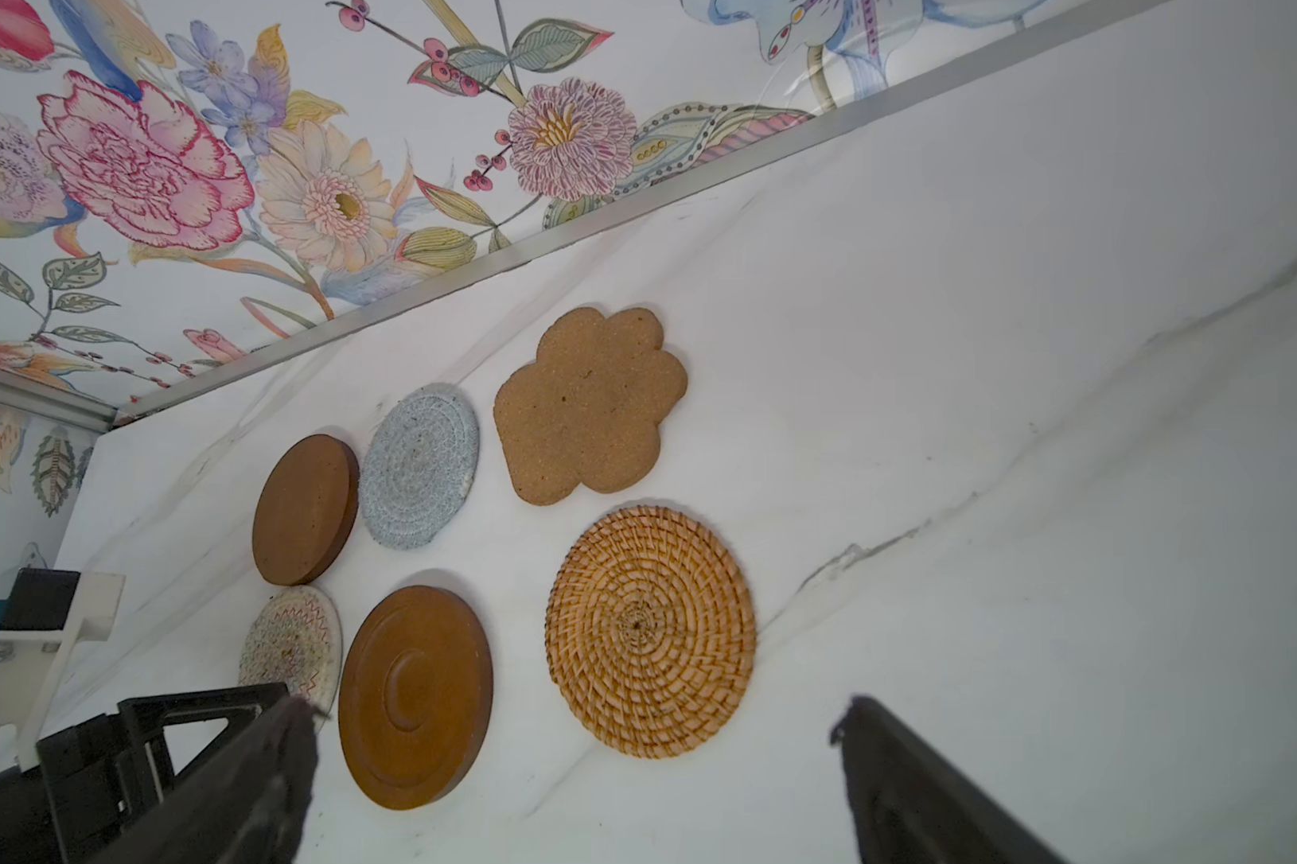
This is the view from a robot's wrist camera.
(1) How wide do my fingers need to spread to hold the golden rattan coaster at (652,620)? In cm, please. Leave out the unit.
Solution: 10.4
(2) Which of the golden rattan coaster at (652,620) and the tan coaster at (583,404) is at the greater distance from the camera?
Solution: tan coaster
